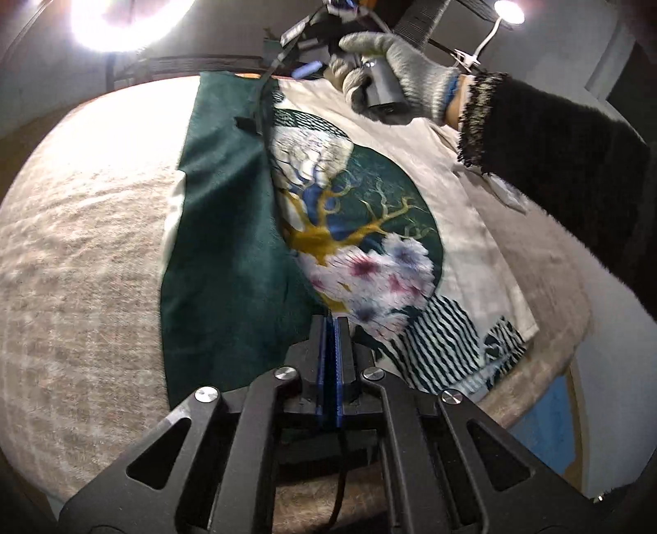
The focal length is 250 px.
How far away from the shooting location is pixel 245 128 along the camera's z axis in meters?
0.264

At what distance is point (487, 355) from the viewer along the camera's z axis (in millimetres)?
192

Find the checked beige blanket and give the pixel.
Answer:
(82, 254)

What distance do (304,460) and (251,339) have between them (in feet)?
0.276

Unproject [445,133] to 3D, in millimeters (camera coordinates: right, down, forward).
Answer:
(255, -278, 464)

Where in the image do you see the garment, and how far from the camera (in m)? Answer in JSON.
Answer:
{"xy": [361, 213], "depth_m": 0.238}

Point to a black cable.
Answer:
(263,102)

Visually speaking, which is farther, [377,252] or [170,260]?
[377,252]

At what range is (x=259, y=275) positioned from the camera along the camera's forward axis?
17.1 centimetres

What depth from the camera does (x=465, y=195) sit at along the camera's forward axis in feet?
1.068

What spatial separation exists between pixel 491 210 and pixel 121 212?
19.59 inches

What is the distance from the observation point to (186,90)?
309 mm

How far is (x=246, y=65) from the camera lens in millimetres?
684

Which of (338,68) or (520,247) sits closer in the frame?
(338,68)

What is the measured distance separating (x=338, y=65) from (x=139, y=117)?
0.947 feet

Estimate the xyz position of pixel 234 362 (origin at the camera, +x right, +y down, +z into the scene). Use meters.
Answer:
(-0.058, 0.062, 0.138)

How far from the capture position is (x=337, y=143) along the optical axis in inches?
11.79

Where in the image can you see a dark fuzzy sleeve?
(554,135)

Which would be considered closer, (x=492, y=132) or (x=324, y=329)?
(x=324, y=329)

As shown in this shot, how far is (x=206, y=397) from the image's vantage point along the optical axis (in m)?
0.065

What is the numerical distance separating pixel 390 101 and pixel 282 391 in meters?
0.230
